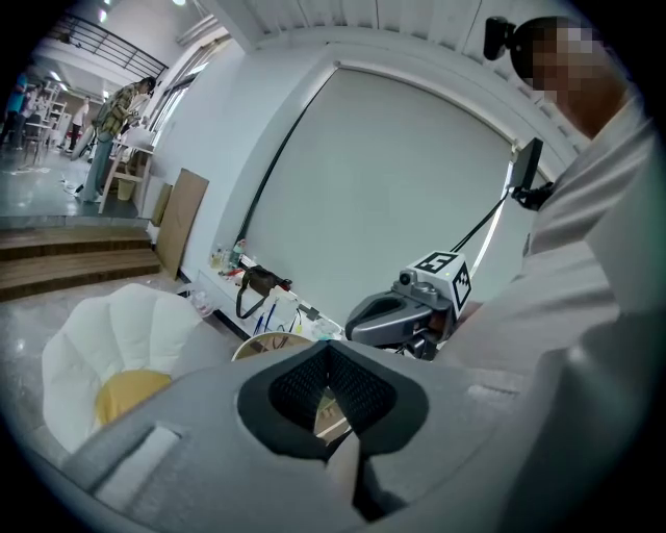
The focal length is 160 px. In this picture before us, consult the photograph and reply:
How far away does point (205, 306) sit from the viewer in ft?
2.803

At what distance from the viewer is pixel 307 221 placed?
114.2cm

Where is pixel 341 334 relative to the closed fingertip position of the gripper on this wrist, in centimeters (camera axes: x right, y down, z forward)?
(6.3, 45.2, 96.0)

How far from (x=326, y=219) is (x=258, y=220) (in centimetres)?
61.1

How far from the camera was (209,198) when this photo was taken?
1054 mm

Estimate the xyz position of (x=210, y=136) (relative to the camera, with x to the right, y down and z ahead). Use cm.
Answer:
(-117.0, -123.4, 103.6)

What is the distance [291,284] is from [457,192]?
55.41 inches

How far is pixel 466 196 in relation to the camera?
859 millimetres

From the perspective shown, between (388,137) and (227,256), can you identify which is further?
(227,256)

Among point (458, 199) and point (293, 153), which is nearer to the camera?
point (458, 199)

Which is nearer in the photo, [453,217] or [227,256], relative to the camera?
[453,217]

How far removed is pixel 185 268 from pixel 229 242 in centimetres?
55.8

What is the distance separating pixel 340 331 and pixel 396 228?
0.819 m

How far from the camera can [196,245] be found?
3.678ft

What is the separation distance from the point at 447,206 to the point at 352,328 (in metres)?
1.170

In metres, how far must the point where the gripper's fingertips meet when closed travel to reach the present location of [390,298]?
0.118

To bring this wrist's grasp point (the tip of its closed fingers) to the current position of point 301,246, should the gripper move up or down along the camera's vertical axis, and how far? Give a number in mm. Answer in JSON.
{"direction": "up", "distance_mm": 190}

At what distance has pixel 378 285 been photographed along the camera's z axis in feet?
3.424

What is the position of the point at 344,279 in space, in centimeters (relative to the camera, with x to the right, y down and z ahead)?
(9.2, 10.7, 109.8)

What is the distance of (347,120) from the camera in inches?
40.20

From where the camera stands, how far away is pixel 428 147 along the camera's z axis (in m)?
0.897

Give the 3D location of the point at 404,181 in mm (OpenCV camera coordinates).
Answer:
(501, -574, 961)

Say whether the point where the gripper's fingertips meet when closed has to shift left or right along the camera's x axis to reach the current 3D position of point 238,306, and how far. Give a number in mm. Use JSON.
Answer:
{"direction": "left", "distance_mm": 677}

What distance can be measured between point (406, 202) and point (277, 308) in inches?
44.34

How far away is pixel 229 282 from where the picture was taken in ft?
3.535
